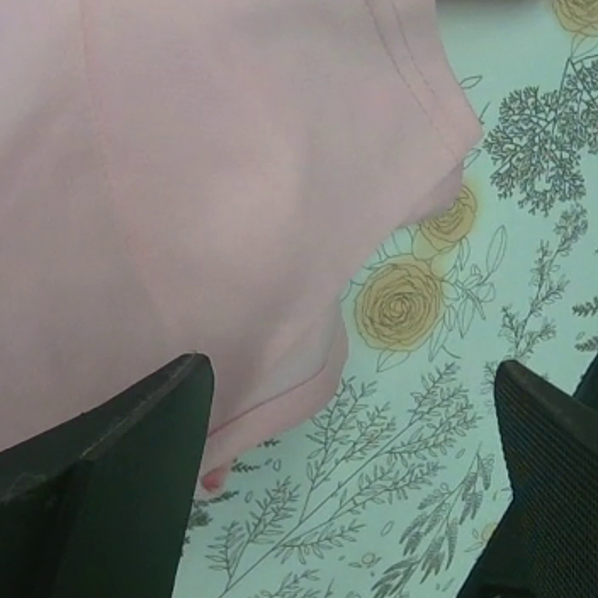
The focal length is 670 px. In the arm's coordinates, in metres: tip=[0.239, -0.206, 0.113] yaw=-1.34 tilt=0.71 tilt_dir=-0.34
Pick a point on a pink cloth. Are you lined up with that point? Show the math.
Pink cloth: pixel (135, 111)
Where the gripper would land if lowered straight down: (267, 298)
Gap right in the image ≈ -0.034 m
Gap up in the image ≈ 0.054 m
Image right, in the arm's axes = (cos(yaw), sin(yaw)) = (cos(-1.34), sin(-1.34)) = (0.229, -0.973)
Image up, in the arm's axes = (-sin(yaw), cos(yaw)) = (0.973, 0.229)
Move = gap right · image right + gap up · image up = -0.034 · (0.229, -0.973) + 0.054 · (0.973, 0.229) = (0.045, 0.045) m
New position = tip + move = (0.239, -0.206) + (0.045, 0.045) = (0.284, -0.161) m
Length of the move = √(0.045² + 0.045²) = 0.064 m
Lined up (within 0.02 m)? 0.064 ≥ 0.02, so no
